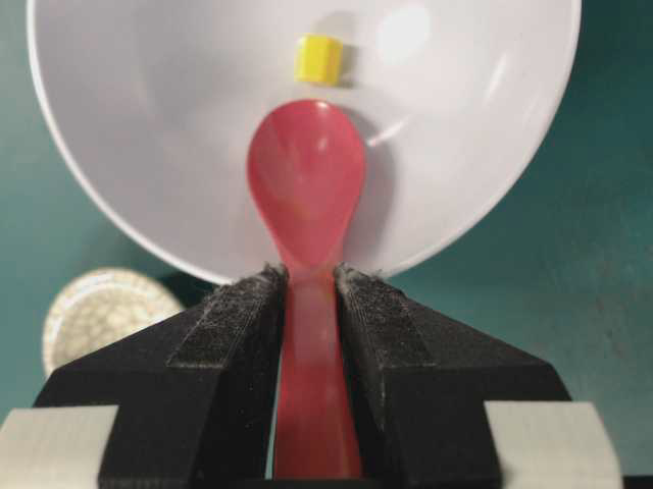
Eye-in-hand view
1. Depth order question: does point column 422, row 337 come after point column 631, row 97 going away from the camera?
no
2. Point column 478, row 227 is how far from the camera, in cm?
25 cm
3. Tell me if point column 536, row 322 is nearer to the camera than 48 cm.
yes
4. does point column 629, row 186 sit further than 11 cm away from the lens
yes
5. Which is farther away in this picture, point column 480, row 166 or point column 258, row 25?
point column 258, row 25
6. distance from point column 536, row 322 to point column 258, row 25, in cm?
15 cm
7. Distance, point column 631, row 97 to point column 480, row 166, in cm?
8 cm
